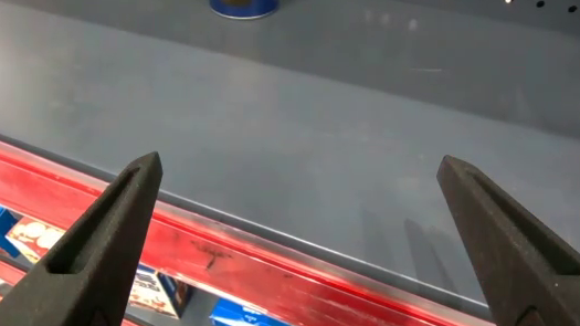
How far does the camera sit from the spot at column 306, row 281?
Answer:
~164 mm
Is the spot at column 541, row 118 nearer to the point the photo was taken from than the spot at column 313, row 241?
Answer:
No
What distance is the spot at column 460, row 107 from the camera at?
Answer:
~234 mm
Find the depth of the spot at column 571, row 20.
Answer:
~305 mm
